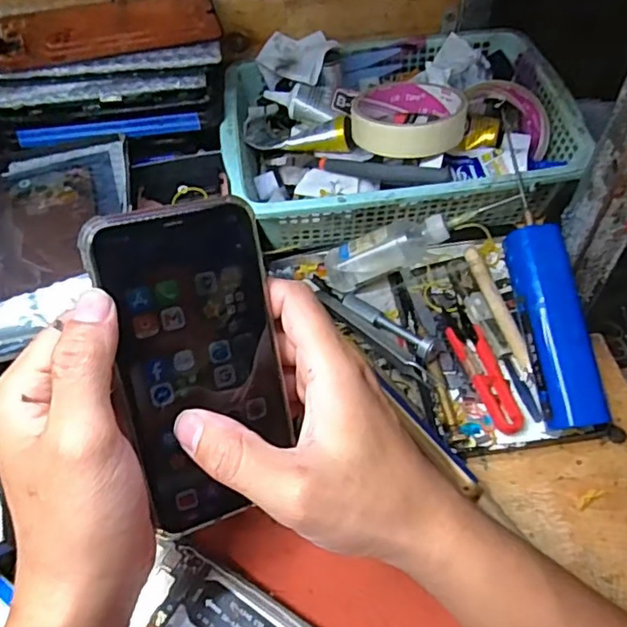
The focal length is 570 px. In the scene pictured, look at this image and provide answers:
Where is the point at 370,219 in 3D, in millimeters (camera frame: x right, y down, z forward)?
(42, -71, 431)

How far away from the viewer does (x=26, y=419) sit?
0.23 meters

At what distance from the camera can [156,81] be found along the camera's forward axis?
1.370 feet

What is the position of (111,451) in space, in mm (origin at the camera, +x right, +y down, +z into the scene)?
(-77, 52, 219)

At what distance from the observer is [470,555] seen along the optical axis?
0.794ft

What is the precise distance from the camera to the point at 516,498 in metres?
0.35

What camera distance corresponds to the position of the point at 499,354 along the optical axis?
1.305ft

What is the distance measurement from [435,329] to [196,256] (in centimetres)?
21.4

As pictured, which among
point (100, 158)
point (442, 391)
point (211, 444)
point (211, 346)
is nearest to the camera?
point (211, 444)

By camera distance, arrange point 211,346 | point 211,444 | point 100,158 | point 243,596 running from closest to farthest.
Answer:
point 211,444, point 211,346, point 243,596, point 100,158

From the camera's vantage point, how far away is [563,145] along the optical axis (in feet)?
1.46

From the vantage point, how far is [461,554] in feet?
0.79

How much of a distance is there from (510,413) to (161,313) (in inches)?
9.42

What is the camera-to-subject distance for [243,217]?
0.27 metres

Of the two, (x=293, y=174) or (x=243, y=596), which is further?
(x=293, y=174)

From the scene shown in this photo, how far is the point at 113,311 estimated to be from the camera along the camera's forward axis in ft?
0.78

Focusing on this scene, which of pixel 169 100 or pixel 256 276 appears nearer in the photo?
pixel 256 276

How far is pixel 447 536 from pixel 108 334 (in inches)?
6.43

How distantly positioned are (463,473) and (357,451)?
0.396ft

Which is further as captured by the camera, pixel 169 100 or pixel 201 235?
pixel 169 100

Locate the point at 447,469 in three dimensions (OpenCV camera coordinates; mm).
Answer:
(78, 91, 336)

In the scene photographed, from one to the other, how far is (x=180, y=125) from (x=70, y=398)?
290 mm

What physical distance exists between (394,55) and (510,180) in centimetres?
18.1
